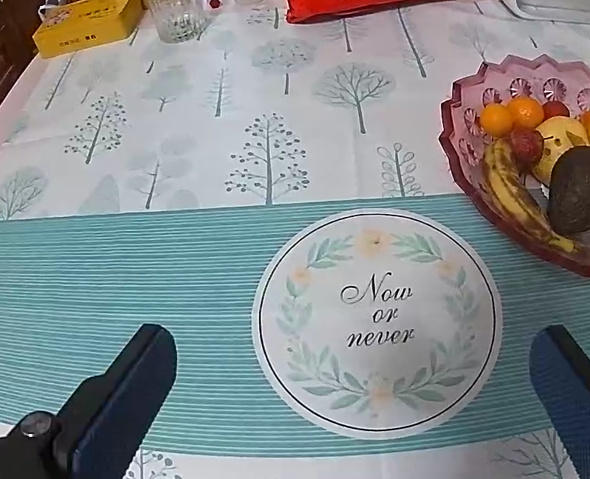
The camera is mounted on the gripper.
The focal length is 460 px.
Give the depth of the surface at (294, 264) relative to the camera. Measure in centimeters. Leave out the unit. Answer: 39.5
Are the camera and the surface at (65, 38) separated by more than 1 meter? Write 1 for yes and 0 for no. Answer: 0
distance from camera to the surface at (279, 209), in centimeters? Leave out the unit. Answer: 42.9
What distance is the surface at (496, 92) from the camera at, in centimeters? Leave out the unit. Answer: 41.7
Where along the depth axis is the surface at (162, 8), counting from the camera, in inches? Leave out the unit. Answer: 22.6
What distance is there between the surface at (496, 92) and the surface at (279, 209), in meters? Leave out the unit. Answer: 0.253
